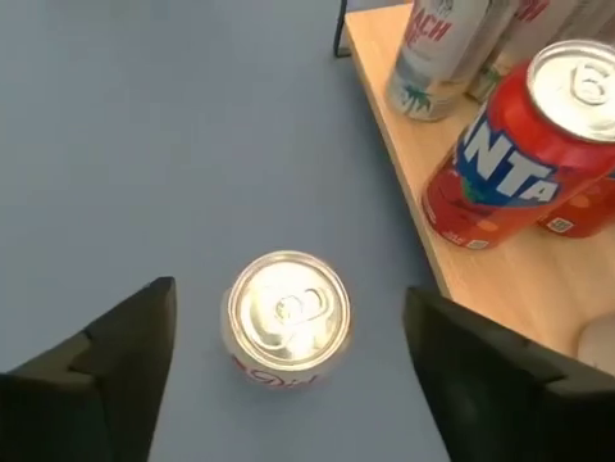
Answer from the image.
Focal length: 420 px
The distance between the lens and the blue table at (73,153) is 0.364m.
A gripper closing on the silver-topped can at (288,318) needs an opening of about 0.058m.
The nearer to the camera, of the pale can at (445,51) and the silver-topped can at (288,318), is the silver-topped can.
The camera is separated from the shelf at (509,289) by 0.264m.
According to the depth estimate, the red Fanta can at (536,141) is 0.184m from the camera.
